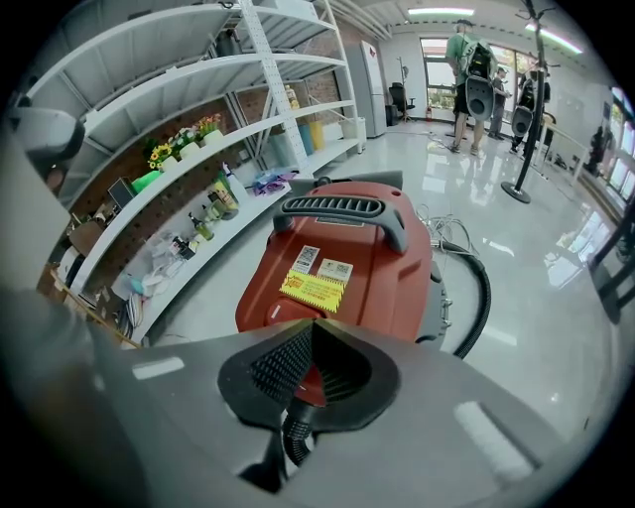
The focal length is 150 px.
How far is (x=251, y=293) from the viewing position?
5.64 inches

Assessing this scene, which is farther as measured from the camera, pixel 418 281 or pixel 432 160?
pixel 432 160

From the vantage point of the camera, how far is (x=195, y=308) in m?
0.672

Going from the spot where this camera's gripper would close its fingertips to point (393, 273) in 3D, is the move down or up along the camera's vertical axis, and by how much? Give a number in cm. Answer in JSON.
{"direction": "up", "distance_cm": 3.4}

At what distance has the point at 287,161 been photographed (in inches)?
46.25

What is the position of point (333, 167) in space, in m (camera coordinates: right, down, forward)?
(0.175, -0.844, 1.389)

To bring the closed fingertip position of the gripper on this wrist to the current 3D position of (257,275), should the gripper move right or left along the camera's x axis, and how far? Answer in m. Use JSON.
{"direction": "left", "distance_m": 0.058}

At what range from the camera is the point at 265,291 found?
0.140 metres

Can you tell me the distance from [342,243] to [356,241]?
0.046ft

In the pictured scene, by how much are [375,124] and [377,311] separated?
8.578ft

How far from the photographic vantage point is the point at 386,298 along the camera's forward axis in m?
0.109

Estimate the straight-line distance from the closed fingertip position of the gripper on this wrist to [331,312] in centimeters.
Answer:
2.1

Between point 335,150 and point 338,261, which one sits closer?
point 338,261

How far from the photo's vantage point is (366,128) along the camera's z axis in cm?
182.6

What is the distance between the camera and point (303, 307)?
0.121 metres

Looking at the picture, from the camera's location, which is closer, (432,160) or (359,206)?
(359,206)

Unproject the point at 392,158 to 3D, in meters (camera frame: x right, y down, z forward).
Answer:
(0.759, -0.929, 1.267)

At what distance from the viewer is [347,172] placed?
4.058 feet

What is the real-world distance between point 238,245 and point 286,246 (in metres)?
0.883

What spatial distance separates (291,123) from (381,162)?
91.4 centimetres

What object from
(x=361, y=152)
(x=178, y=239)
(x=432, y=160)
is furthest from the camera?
(x=361, y=152)

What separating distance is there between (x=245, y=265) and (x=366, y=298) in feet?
2.623

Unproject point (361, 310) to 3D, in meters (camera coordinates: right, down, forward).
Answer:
(0.035, 0.046, 0.110)

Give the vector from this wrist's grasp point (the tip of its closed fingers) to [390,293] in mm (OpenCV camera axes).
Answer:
(66, -19, 4)

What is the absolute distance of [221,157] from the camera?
3.310 feet

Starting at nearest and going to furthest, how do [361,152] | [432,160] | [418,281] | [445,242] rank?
[418,281] < [445,242] < [432,160] < [361,152]

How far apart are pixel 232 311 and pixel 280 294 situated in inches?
25.79
